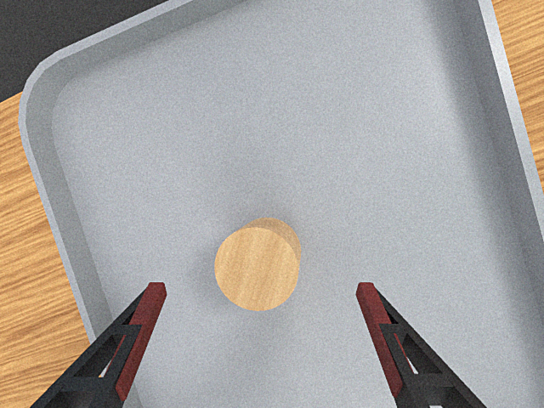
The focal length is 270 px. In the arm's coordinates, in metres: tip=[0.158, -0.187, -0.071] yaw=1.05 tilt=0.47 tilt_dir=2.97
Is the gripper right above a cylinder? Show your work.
Cylinder: pixel (258, 264)
Spot straight below the gripper: (270, 270)
Error right in the picture ≈ -0.005 m
Error up in the picture ≈ 0.003 m
Picture right, in the arm's axes = (cos(yaw), sin(yaw)) = (cos(1.05), sin(1.05)) = (0.498, 0.867)
Picture up, in the arm's axes = (-sin(yaw), cos(yaw)) = (-0.867, 0.498)
Move = error right × picture right + error up × picture up = -0.005 × (0.498, 0.867) + 0.003 × (-0.867, 0.498) = (-0.005, -0.003) m
Target = tip + move = (0.158, -0.187) + (-0.005, -0.003) = (0.153, -0.190) m
Distance to move = √((-0.005)² + (-0.003)²) = 0.006 m
Lined up (within 0.02 m)? 0.006 < 0.02, so yes
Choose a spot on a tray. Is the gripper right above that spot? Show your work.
Tray: pixel (317, 154)
Spot straight below the gripper: (270, 270)
Error right in the picture ≈ 0.022 m
Error up in the picture ≈ 0.059 m
Picture right, in the arm's axes = (cos(yaw), sin(yaw)) = (cos(1.05), sin(1.05)) = (0.498, 0.867)
Picture up, in the arm's axes = (-sin(yaw), cos(yaw)) = (-0.867, 0.498)
Move = error right × picture right + error up × picture up = 0.022 × (0.498, 0.867) + 0.059 × (-0.867, 0.498) = (-0.040, 0.048) m
Target = tip + move = (0.158, -0.187) + (-0.040, 0.048) = (0.118, -0.139) m
Distance to move = √((-0.040)² + 0.048²) = 0.062 m
Lined up (within 0.02 m)? 0.062 ≥ 0.02, so no
